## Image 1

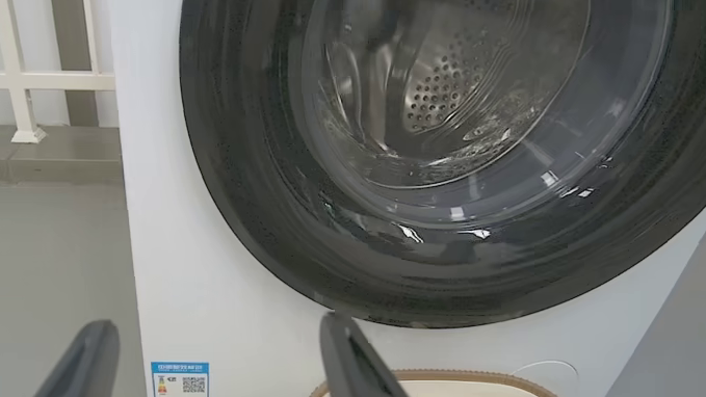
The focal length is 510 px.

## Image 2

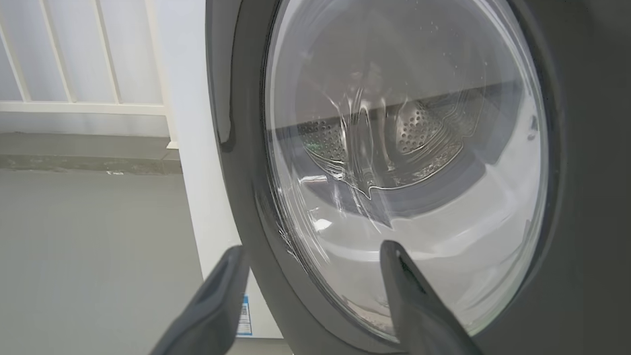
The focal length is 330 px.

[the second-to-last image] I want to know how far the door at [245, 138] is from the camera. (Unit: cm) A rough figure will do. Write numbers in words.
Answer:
Forty centimetres
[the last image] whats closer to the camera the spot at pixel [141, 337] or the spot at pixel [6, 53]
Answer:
The spot at pixel [141, 337]
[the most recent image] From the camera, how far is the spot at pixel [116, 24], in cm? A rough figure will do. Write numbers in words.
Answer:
One hundred thirteen centimetres
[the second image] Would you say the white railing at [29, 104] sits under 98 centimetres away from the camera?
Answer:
No
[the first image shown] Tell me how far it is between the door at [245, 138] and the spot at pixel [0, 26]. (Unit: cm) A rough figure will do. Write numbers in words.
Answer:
Ninety-four centimetres
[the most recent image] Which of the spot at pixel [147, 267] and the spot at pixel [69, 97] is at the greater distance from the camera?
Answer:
The spot at pixel [69, 97]
